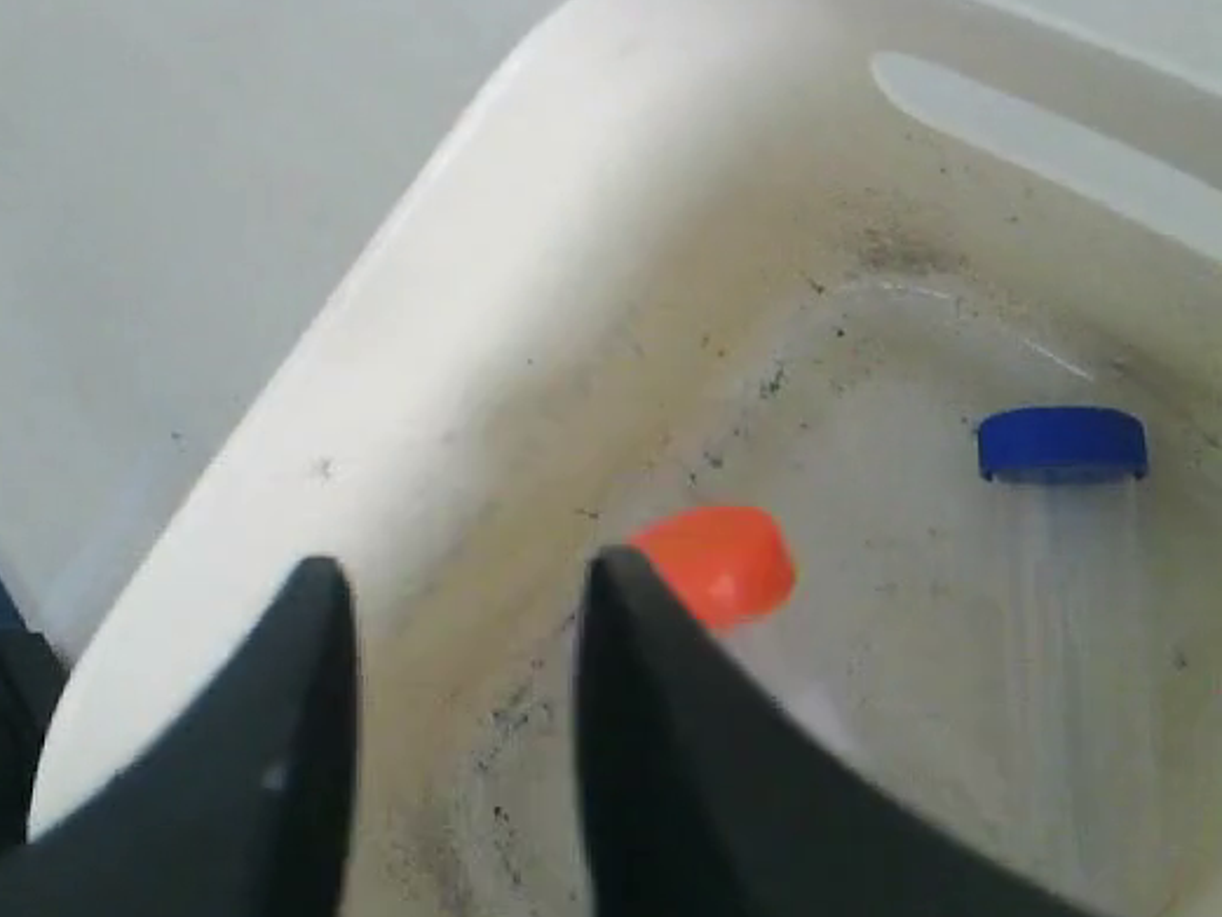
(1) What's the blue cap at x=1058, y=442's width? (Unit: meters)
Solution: Roughly 0.019 m
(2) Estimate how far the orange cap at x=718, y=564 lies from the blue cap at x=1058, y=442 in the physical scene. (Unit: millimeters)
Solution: Roughly 87 mm
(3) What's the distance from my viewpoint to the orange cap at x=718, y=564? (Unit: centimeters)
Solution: Roughly 30.6 cm
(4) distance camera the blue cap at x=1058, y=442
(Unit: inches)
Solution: Roughly 10.7 in
